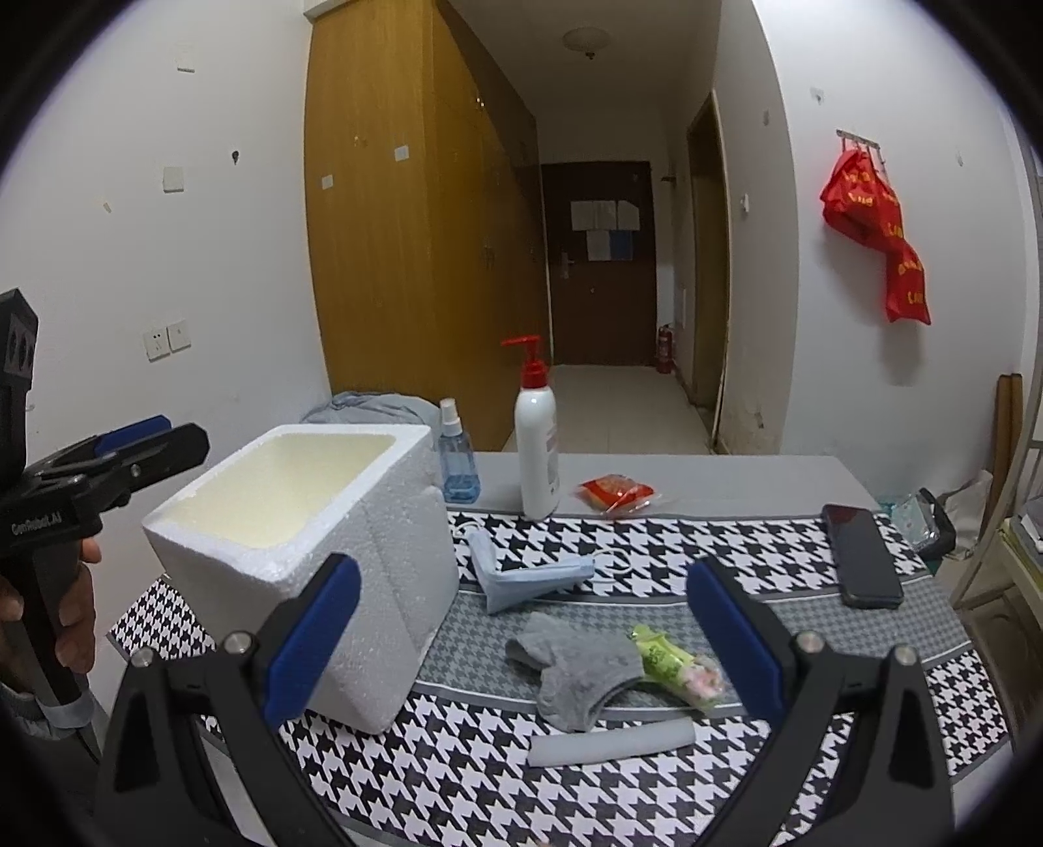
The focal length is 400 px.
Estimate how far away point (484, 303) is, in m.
1.940
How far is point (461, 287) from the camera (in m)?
1.625
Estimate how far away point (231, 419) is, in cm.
111.4
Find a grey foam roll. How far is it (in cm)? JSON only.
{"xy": [610, 740], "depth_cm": 19.9}
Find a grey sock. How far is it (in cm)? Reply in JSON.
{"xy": [581, 672], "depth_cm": 23.5}
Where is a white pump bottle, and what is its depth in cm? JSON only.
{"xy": [538, 450], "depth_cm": 41.3}
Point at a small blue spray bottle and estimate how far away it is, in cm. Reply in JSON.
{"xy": [457, 466], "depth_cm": 47.8}
